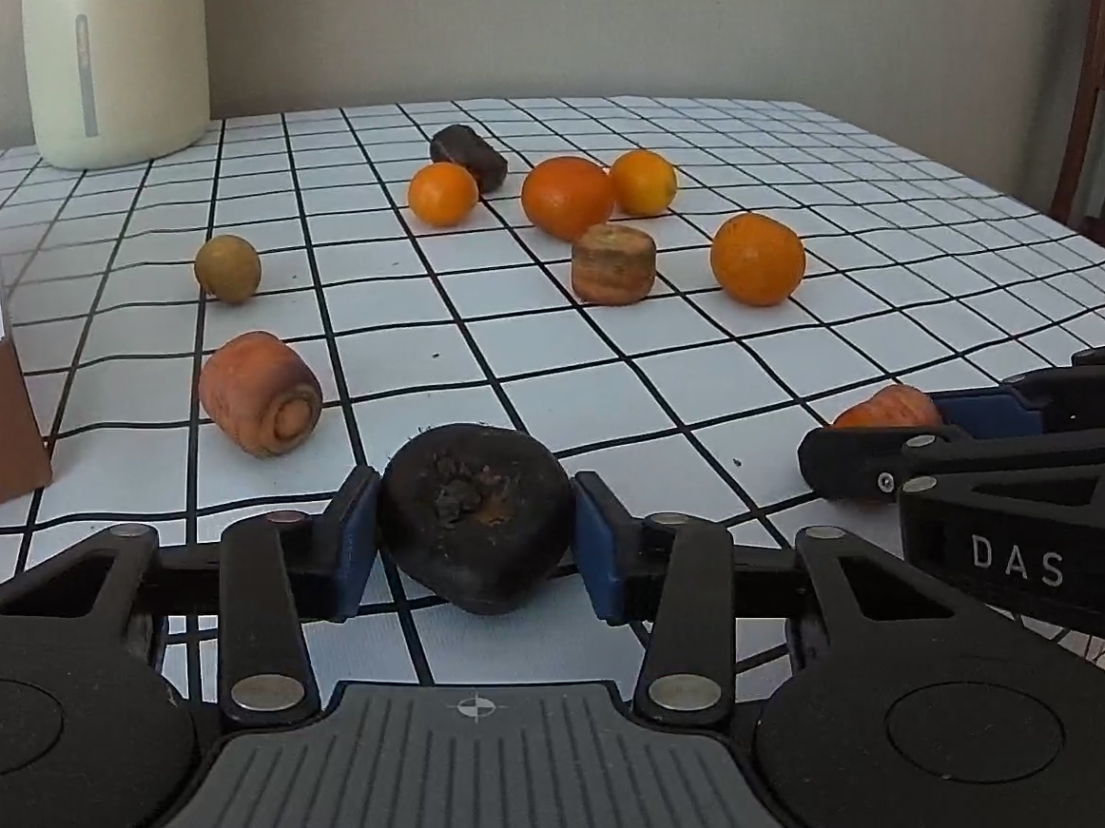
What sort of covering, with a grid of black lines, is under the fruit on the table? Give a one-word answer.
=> Tablecloth
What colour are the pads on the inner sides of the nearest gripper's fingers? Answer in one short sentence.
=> The pads are dark blue.
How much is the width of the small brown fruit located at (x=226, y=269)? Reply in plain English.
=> Probably around 2.8 cm.
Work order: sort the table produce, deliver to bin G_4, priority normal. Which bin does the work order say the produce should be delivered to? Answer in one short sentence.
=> The produce should be delivered to bin G_4.
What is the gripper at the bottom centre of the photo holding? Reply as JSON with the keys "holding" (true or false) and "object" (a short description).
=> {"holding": true, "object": "dark, rounded vegetable-like item"}
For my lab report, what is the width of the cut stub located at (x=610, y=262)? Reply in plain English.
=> Probably around 3.3 cm.
